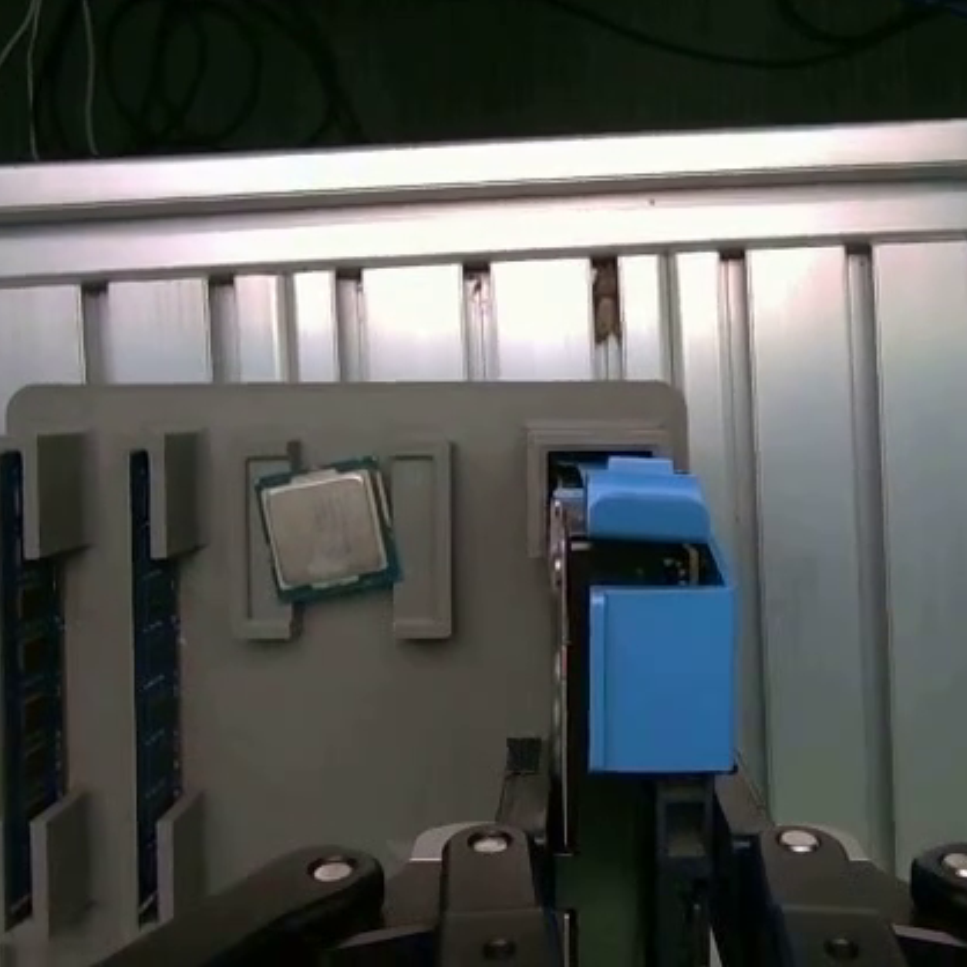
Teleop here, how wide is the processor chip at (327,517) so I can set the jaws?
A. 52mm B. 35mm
B
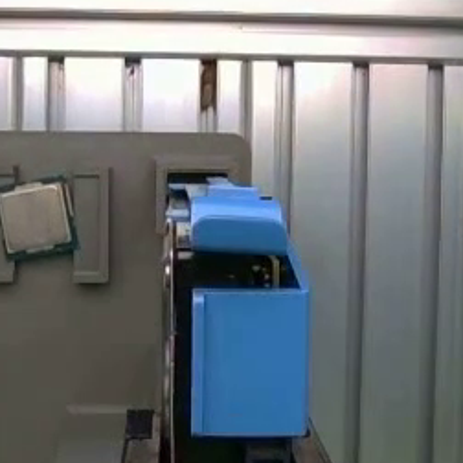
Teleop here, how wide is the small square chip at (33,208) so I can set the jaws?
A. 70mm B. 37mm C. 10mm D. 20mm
B
